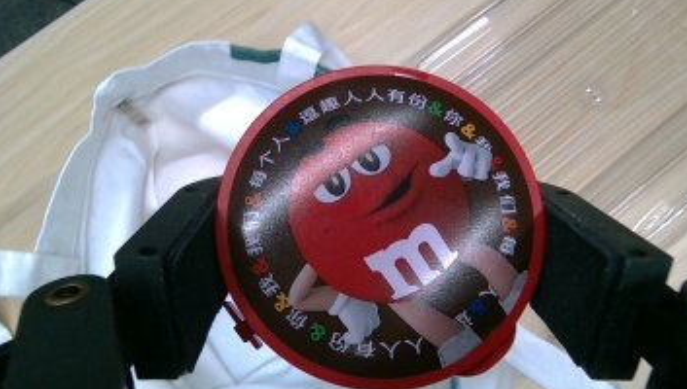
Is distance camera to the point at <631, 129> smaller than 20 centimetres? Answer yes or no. No
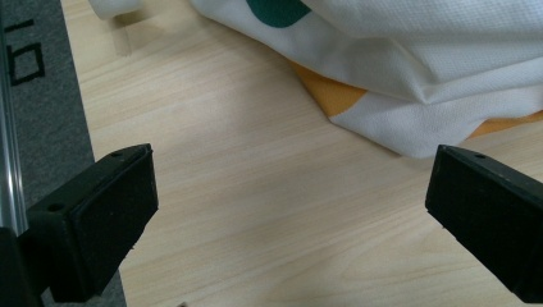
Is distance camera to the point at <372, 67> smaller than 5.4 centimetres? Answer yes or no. No
